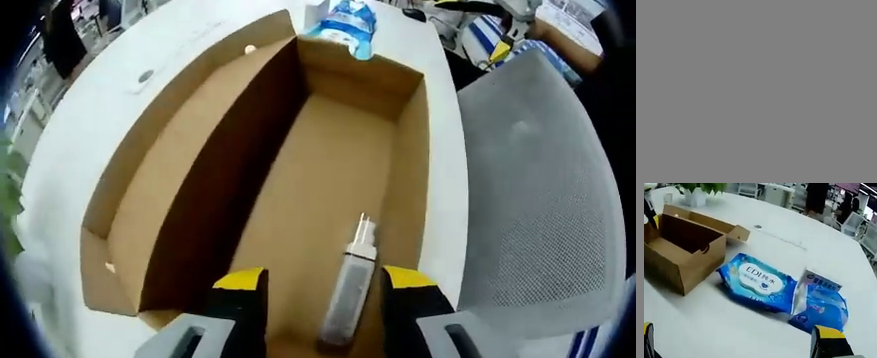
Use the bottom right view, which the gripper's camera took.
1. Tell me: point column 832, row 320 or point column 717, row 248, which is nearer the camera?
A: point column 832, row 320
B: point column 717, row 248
A
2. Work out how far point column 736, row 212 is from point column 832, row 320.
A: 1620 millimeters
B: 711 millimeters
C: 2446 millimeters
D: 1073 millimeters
B
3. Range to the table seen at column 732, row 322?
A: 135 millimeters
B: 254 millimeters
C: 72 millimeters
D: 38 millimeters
B
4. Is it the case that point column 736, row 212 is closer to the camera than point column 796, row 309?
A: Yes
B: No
B
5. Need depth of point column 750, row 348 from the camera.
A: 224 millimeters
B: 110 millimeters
A
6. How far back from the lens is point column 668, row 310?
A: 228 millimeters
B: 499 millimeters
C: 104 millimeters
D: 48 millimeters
A
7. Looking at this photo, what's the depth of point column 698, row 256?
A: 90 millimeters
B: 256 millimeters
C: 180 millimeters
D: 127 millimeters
B
